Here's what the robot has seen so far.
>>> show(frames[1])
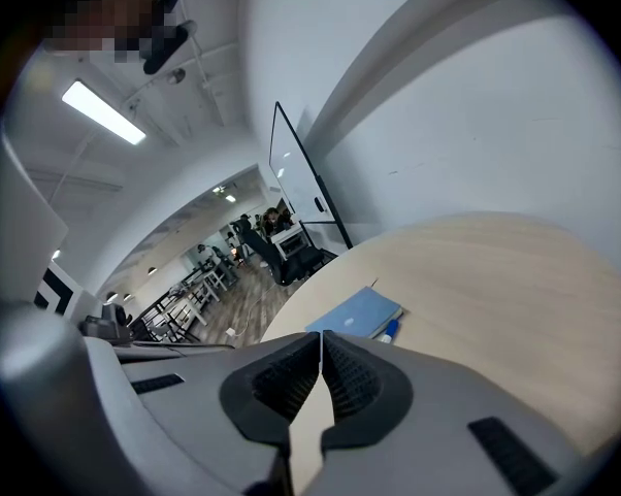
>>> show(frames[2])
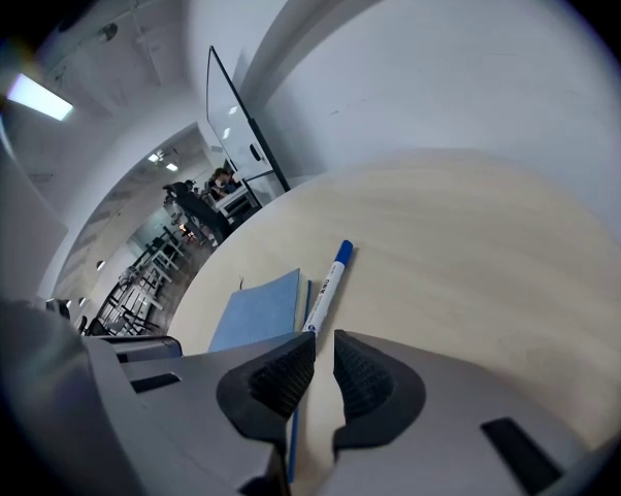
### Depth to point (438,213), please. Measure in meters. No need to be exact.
0.2

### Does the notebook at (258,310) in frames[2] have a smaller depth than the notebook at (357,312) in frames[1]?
Yep

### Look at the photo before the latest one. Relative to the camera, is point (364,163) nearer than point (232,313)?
Yep

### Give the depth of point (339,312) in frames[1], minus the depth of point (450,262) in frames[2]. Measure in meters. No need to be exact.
0.3

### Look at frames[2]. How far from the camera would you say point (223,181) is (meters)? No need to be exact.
2.9

